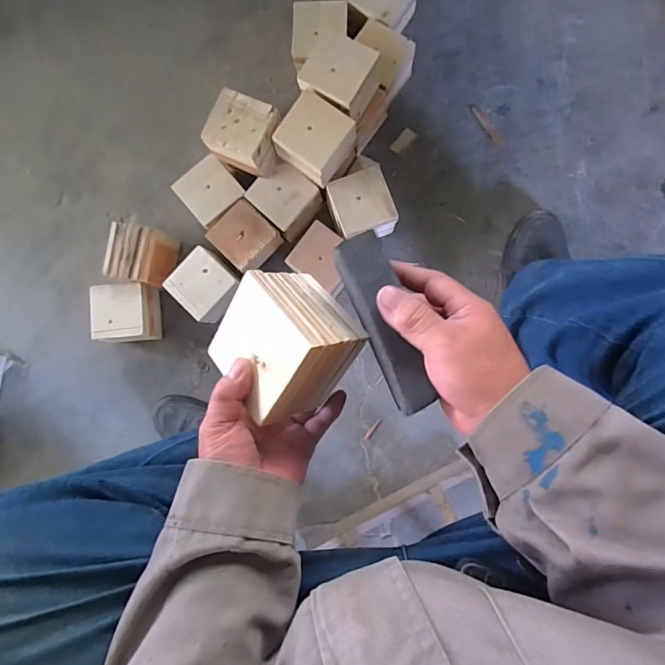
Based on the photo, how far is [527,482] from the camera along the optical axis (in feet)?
0.94

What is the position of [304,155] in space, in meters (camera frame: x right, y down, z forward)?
(-0.042, -0.264, 0.654)

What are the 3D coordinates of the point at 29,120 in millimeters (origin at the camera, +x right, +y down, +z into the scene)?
(-603, -422, 870)

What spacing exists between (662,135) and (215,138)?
0.74 metres

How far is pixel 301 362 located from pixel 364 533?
0.54 m

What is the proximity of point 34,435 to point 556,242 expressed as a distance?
997 millimetres

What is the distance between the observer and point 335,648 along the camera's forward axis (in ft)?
0.74

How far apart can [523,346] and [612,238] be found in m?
0.30

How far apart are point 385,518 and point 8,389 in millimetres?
754

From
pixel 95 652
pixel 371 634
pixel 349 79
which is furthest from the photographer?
pixel 349 79

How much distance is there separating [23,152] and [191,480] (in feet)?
2.85

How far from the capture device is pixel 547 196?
75.5 centimetres

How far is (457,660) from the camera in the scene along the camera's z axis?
0.676ft

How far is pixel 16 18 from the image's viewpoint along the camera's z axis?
0.88m

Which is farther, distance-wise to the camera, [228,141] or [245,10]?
[245,10]

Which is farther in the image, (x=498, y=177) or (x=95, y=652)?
(x=498, y=177)

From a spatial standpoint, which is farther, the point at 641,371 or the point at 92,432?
the point at 92,432

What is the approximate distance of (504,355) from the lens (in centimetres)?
30.1

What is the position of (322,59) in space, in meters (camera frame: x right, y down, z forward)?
(-0.015, -0.407, 0.651)

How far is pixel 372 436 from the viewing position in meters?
0.75

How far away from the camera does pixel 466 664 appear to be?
0.20 m

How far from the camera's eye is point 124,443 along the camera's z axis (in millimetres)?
803

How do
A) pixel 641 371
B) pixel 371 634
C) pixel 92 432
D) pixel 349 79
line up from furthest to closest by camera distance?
pixel 92 432 > pixel 349 79 > pixel 641 371 > pixel 371 634
